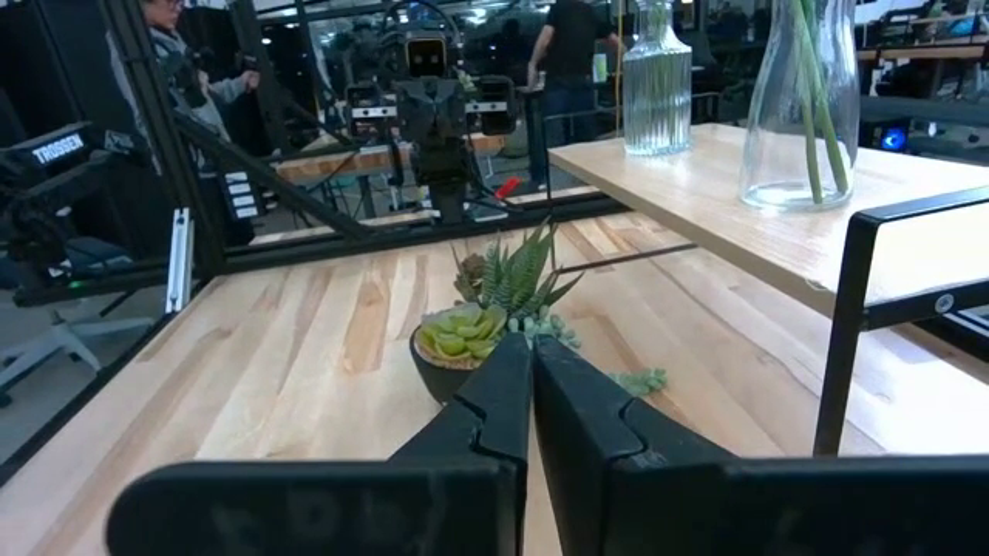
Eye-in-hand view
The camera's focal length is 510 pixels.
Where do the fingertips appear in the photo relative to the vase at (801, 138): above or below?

Below

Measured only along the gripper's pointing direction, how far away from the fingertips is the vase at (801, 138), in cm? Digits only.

18.0

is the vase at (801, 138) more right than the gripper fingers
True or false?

True

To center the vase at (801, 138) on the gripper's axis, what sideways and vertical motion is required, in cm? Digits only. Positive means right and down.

15.4, -3.1

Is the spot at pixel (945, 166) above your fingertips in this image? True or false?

True

